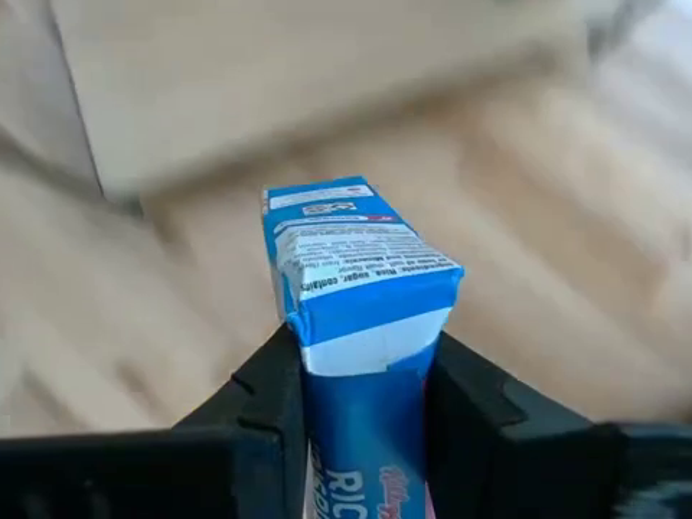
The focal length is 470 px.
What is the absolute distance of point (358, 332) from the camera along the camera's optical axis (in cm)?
7.9

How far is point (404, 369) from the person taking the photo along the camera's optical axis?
0.08m

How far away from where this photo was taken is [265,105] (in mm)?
336

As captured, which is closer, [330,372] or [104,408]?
[330,372]

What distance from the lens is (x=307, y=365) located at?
0.267ft

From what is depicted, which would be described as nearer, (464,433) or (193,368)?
(464,433)

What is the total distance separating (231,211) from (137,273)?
0.09 meters

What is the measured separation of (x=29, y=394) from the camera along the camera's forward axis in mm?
356

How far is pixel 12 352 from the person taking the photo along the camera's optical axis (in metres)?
0.36

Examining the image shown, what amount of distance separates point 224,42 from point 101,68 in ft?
0.31

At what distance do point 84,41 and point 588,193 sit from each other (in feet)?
1.32

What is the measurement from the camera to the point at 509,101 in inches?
14.90

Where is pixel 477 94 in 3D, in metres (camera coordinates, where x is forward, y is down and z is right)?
(0.379, -0.130, 0.103)

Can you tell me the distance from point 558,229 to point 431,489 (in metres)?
0.32

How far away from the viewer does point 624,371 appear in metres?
0.35

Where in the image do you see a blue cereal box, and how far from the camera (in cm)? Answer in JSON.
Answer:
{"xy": [356, 274], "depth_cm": 8.3}

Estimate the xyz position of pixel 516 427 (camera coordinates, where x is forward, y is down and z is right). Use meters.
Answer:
(0.062, 0.022, 0.022)
